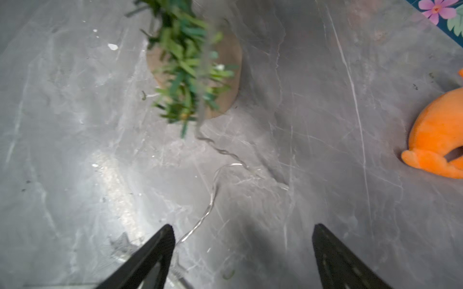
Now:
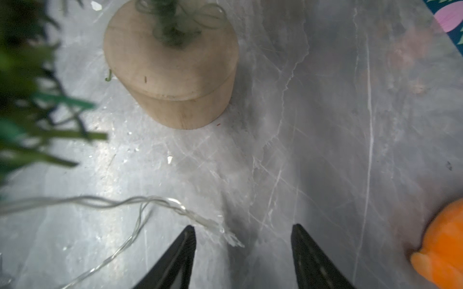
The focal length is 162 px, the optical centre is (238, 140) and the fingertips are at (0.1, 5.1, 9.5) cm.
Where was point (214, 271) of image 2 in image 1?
[267, 206]
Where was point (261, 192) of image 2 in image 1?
[283, 145]
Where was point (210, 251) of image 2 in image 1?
[260, 194]
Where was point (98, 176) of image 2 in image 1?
[165, 167]
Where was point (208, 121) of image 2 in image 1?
[228, 107]
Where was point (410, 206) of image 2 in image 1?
[393, 124]
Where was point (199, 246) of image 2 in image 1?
[251, 193]
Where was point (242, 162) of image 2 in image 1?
[262, 128]
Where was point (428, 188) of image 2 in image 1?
[403, 107]
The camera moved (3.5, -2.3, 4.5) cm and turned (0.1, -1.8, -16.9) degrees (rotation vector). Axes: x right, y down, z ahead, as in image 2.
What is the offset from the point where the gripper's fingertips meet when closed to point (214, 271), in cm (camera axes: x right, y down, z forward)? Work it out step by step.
Match in image 1: (267, 206)
Lens distortion: small
Corrected for the turn = (267, 206) rotated by (-0.1, 1.8, 16.9) degrees = (252, 213)
Shift in y = 213 - 271 = -58 px
Pixels from centre = 213 - 140 = 73 px
Depth = (focal length × move down - pixels from centre × move ahead) / shift = (162 × (-2.3) - 73 × 4.5) / (-58) = (-372.6 - 328.5) / (-58) = -701.1 / (-58) = 12.1 cm
Right of the camera ≈ -1.8 cm
Down from the camera ≈ 9.1 cm
From the fingertips = (right, down, depth) - fingertips = (-1.8, 9.1, 12.1) - (0.1, 5.1, 9.5) = (-1.9, 4.0, 2.6) cm
Would the fingertips close on that exact spot? no
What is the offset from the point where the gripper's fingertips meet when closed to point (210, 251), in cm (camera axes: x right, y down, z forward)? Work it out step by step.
Match in image 1: (260, 194)
Lens distortion: small
Corrected for the turn = (260, 194) rotated by (-0.1, 1.8, 16.9) degrees = (248, 199)
Shift in y = 199 - 251 = -52 px
Pixels from centre = 199 - 140 = 59 px
Depth = (focal length × move down - pixels from centre × move ahead) / shift = (162 × (-2.3) - 59 × 4.5) / (-52) = (-372.6 - 265.5) / (-52) = -638.1 / (-52) = 12.3 cm
Right of the camera ≈ -2.1 cm
Down from the camera ≈ 7.9 cm
From the fingertips = (right, down, depth) - fingertips = (-2.1, 7.9, 12.3) - (0.1, 5.1, 9.5) = (-2.2, 2.8, 2.8) cm
Would the fingertips close on that exact spot? no
